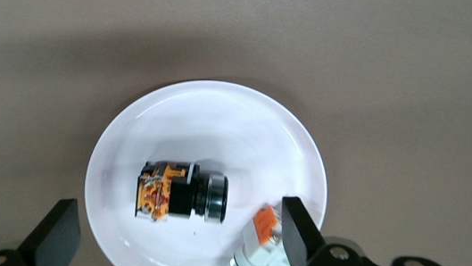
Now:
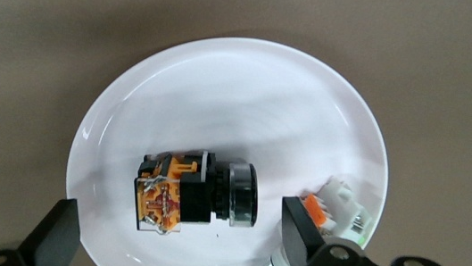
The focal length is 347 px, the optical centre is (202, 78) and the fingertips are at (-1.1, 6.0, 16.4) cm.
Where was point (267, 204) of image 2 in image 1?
[235, 212]
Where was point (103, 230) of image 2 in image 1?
[107, 217]
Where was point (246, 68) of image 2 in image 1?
[229, 104]
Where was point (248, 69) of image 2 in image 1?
[230, 105]
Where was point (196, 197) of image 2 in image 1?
[182, 195]
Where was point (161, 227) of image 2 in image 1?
[153, 216]
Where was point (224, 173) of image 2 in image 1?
[204, 180]
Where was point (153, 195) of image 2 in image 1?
[150, 190]
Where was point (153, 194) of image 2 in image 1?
[150, 189]
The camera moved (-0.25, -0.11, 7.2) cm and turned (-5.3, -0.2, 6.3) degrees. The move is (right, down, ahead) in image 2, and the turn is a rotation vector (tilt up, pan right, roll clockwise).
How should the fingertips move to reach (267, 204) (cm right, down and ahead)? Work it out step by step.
In image 1: (235, 212)
Lens distortion: small
With the camera's turn undone = (235, 212) rotated by (5.3, 0.2, -6.3) degrees = (248, 172)
Disparity in y = 172 − 204 = -32 px
Pixels from centre = 172 − 78 = 94 px
Depth = (focal length × move down − pixels from centre × move ahead) ÷ disparity = (347 × (-0.11) − 94 × 7.2) ÷ (-32) = (-38.17 − 676.8) ÷ (-32) = -714.97 ÷ (-32) = 22.3 cm
Right of the camera = (x − centre x) × depth ÷ focal length = (267 − 202) × 22.3 ÷ 347 = 4.2 cm
Down from the camera = (y − centre y) × depth ÷ focal length = (204 − 78) × 22.3 ÷ 347 = 8.1 cm
From the fingertips = (right, down, depth) − fingertips = (4.2, 8.1, 22.3) − (-1.1, 6.0, 16.4) = (5.3, 2.1, 5.9) cm
Between the fingers? no
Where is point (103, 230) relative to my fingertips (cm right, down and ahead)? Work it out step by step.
In image 1: (107, 217)
Lens distortion: small
With the camera's turn undone = (107, 217) rotated by (5.3, 0.2, -6.3) degrees = (125, 190)
Disparity in y = 190 − 230 = -40 px
Pixels from centre = 190 − 78 = 112 px
Depth = (focal length × move down − pixels from centre × move ahead) ÷ disparity = (347 × (-0.11) − 112 × 7.2) ÷ (-40) = (-38.17 − 806.4) ÷ (-40) = -844.57 ÷ (-40) = 21.1 cm
Right of the camera ≈ -6.1 cm
Down from the camera ≈ 9.4 cm
From the fingertips = (right, down, depth) − fingertips = (-6.1, 9.4, 21.1) − (-1.1, 6.0, 16.4) = (-5.0, 3.4, 4.7) cm
Between the fingers? no
